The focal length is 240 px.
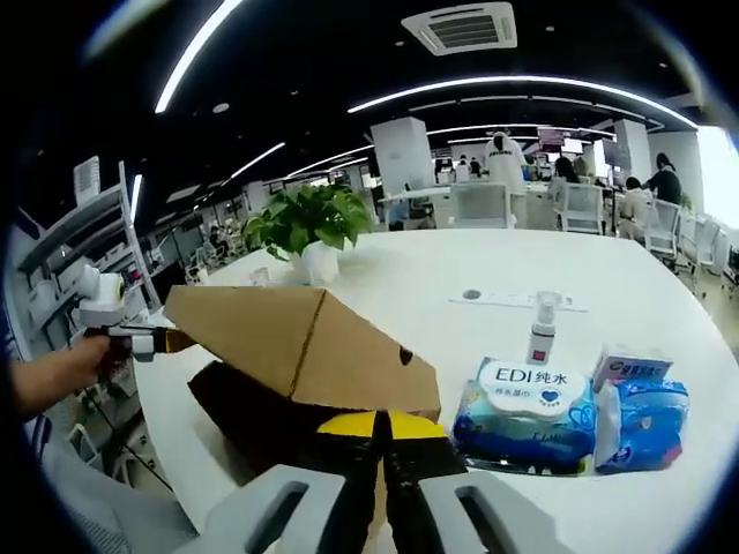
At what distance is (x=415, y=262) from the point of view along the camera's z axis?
0.722 m

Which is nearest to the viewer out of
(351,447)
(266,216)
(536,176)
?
(351,447)

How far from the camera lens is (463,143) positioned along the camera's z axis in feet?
17.428

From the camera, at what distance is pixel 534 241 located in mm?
714

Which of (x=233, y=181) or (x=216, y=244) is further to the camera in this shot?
(x=233, y=181)

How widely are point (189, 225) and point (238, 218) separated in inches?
56.32

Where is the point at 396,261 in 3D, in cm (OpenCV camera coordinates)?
(4.9, -11.2, 76.3)

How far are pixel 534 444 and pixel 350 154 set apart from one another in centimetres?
634.4

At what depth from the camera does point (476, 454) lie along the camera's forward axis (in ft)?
0.639

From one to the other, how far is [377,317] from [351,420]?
1.283ft

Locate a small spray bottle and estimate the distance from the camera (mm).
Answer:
[540, 329], 220 mm

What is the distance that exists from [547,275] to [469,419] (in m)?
0.470

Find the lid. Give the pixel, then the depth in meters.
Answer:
[289,346], 0.082 meters

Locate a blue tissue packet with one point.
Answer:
(641, 416)

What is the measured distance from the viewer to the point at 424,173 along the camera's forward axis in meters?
4.796

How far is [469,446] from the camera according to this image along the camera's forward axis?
198 mm

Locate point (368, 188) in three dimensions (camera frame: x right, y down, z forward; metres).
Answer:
(-0.300, -2.659, 5.582)

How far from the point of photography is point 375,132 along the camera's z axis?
468.2cm

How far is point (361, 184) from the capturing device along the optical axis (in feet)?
18.275

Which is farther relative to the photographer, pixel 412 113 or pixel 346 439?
pixel 412 113
